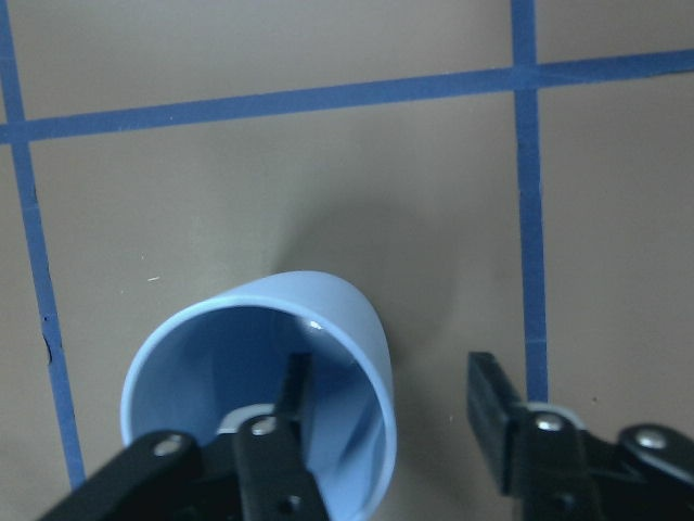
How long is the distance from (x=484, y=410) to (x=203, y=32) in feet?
0.648

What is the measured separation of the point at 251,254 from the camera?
9.45 inches

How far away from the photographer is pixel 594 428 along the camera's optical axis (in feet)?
0.772

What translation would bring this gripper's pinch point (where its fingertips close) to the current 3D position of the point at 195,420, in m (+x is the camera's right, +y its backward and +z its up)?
(-0.067, -0.018, -0.018)

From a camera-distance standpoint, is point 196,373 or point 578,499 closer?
point 578,499

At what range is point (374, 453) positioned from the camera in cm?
15.9

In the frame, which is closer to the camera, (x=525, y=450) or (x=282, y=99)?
(x=525, y=450)

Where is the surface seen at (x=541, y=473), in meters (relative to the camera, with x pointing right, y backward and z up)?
(0.032, -0.087, -0.037)

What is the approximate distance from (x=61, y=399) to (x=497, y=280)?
9.02 inches

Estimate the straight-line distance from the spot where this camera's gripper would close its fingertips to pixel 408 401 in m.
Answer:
0.090

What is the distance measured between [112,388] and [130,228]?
3.29 inches

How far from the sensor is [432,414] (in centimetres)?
24.3

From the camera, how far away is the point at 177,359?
16.8cm

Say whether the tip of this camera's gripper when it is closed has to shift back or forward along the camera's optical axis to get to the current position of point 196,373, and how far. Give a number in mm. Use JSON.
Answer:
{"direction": "forward", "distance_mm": 24}

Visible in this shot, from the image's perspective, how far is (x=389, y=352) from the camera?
0.789 feet

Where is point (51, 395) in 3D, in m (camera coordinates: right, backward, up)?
(-0.159, -0.264, -0.071)

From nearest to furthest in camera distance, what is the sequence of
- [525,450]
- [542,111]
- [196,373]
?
[525,450], [196,373], [542,111]

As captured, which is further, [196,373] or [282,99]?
[282,99]

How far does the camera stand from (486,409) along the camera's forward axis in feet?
0.433

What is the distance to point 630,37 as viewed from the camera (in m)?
0.208

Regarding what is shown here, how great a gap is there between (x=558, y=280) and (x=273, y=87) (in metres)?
0.154

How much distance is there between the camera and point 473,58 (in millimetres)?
216

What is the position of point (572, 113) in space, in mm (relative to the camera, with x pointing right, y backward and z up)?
(92, -215, 62)

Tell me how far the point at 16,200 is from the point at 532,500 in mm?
267

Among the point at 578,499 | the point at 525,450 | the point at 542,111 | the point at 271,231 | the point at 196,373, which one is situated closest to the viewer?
the point at 578,499

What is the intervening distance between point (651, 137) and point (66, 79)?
26.3 centimetres

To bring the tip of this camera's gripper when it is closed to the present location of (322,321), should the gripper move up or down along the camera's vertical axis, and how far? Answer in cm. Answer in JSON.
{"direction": "up", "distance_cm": 2.2}
